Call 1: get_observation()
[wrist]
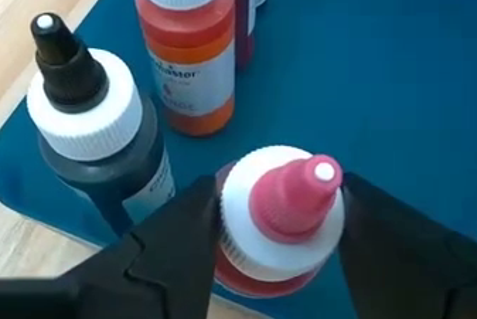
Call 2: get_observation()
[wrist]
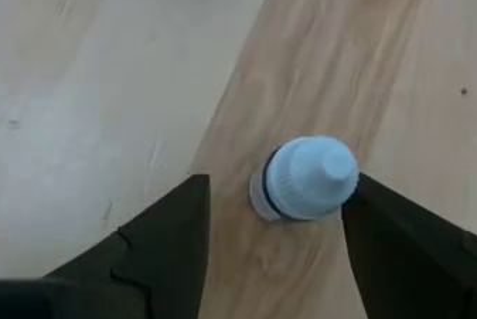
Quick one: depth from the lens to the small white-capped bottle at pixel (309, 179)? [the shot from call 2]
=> Around 98 mm.
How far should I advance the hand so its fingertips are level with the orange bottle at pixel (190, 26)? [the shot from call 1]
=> 56 mm more.
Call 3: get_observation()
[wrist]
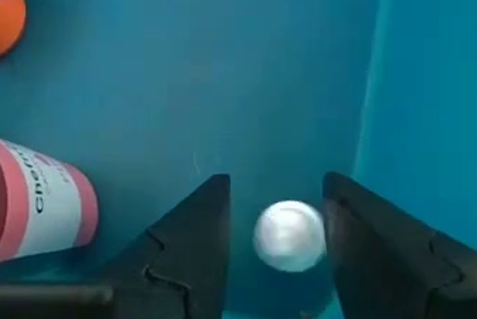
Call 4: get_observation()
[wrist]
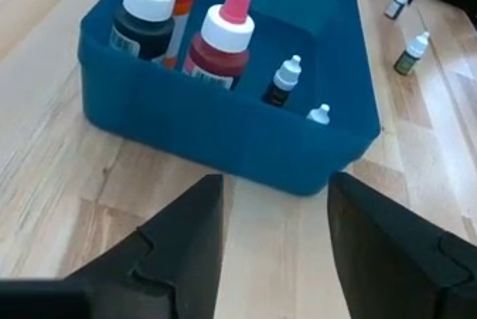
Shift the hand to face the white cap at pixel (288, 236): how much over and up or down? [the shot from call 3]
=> Jog 2 mm to the right and 9 mm down.
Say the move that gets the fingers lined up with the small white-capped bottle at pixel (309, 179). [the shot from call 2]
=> Roughly 5 mm to the right and 9 mm up.
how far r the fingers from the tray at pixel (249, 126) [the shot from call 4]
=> approx 166 mm
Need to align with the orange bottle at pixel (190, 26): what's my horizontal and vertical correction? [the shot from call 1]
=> Move 26 mm to the left and 32 mm up.
